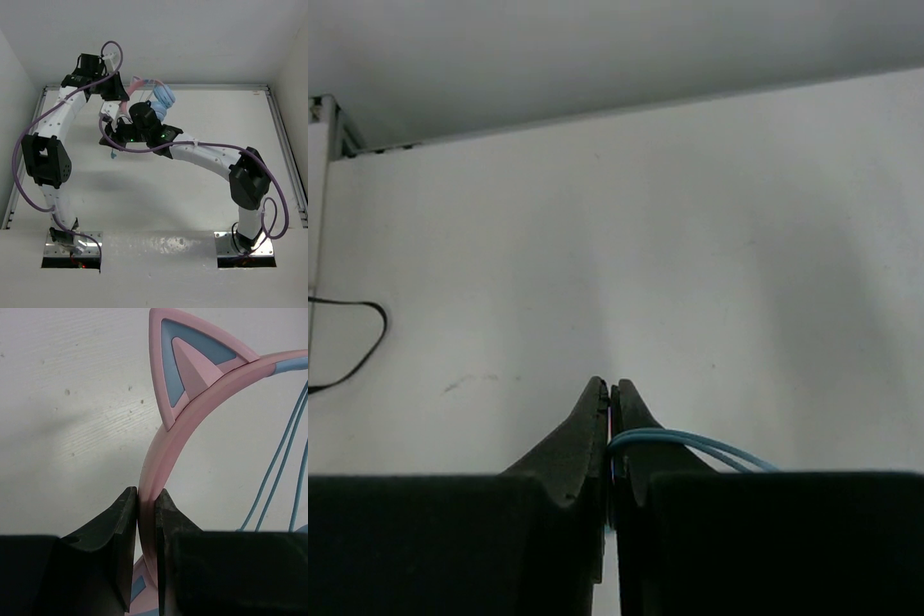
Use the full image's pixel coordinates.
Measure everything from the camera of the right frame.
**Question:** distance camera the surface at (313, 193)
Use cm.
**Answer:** About 46.6 centimetres from the camera.

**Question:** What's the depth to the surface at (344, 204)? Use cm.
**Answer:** The surface at (344, 204) sits about 46.8 centimetres away.

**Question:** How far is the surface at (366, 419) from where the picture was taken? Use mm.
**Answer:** Its depth is about 382 millimetres.

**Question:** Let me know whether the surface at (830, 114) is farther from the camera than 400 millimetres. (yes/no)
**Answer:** yes

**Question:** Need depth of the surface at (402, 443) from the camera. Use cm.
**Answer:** That's 37.4 centimetres.

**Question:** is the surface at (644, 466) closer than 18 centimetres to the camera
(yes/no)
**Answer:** yes

